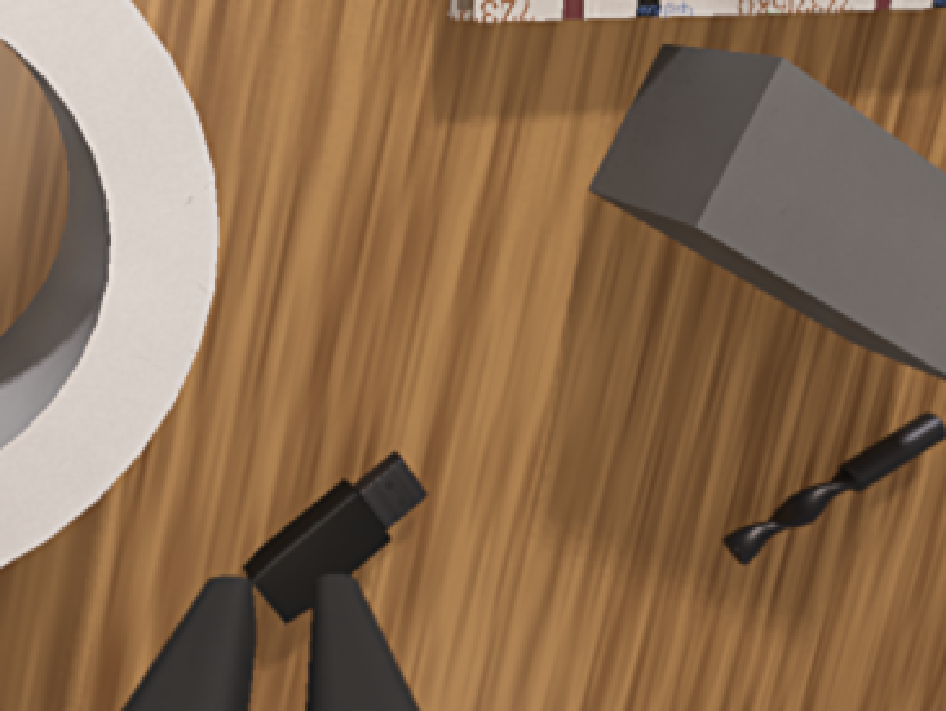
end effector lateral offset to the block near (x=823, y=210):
right: 9.9cm
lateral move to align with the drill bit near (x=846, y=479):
right: 12.9cm
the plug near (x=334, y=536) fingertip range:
15.1cm
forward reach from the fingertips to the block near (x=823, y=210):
13.5cm
